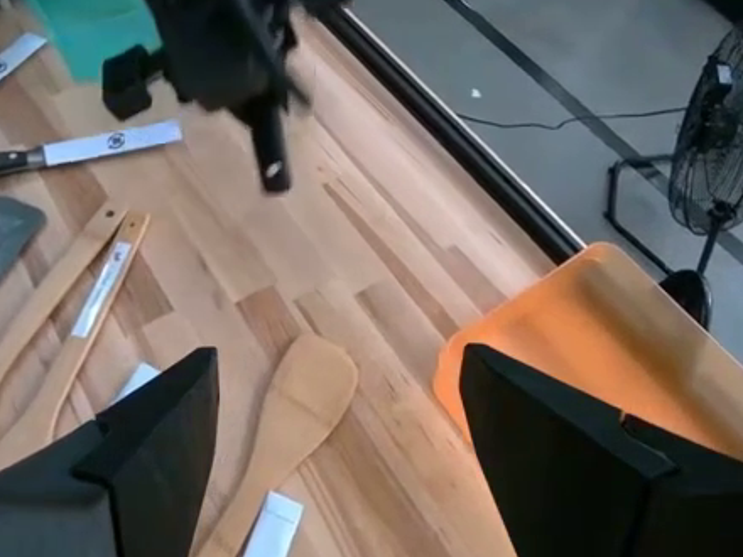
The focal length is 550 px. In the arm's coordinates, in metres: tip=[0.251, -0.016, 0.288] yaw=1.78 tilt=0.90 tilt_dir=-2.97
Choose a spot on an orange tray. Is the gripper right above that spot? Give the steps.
Orange tray: pixel (593, 324)
Spot straight below the gripper: (296, 528)
Gap right in the image: about 0.255 m
Gap up in the image: about 0.160 m
Image right, in the arm's axes = (cos(yaw), sin(yaw)) = (cos(1.78), sin(1.78)) = (-0.208, 0.978)
Image up, in the arm's axes = (-sin(yaw), cos(yaw)) = (-0.978, -0.208)
Move = gap right * image right + gap up * image up = 0.255 * (-0.208, 0.978) + 0.160 * (-0.978, -0.208) = (-0.210, 0.216) m
New position = tip + move = (0.251, -0.016) + (-0.210, 0.216) = (0.041, 0.200) m
Length of the move = sqrt((-0.210)^2 + 0.216^2) = 0.301 m
Lined up (within 0.02 m)? 0.301 >= 0.02, so no
